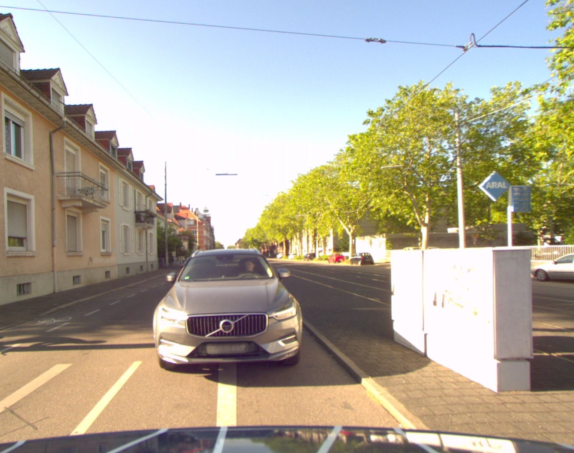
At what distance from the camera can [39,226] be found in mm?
11494

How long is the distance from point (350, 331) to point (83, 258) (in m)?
14.2

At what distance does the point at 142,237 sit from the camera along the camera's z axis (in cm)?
2725

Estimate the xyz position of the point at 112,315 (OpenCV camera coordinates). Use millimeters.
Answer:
(-5141, 2576, 8929)

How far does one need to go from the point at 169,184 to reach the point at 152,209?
613cm

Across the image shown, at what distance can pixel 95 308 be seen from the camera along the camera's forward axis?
10093 mm

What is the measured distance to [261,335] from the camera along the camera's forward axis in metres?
3.75

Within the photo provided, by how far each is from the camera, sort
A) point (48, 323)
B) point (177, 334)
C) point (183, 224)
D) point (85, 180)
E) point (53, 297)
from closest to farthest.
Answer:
point (177, 334) → point (48, 323) → point (53, 297) → point (85, 180) → point (183, 224)

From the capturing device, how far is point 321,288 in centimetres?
1442

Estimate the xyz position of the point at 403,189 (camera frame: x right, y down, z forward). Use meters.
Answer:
(10.76, -3.39, 36.09)

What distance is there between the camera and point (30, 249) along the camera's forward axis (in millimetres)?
10908

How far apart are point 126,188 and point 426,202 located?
27.9 meters

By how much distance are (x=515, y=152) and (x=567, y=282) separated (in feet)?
42.8

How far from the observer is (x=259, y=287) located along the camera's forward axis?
5182 mm

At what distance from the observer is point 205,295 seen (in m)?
4.62

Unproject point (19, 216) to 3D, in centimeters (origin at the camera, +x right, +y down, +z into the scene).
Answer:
(-961, -41, 1061)

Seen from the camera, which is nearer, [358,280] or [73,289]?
[73,289]

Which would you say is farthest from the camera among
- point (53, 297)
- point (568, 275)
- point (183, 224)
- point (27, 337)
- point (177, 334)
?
point (183, 224)

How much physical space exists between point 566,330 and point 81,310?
39.0 ft

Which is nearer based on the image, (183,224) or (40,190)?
(40,190)

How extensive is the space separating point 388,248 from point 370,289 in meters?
32.1

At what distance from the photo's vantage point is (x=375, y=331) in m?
6.80

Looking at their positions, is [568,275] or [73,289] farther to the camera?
[568,275]
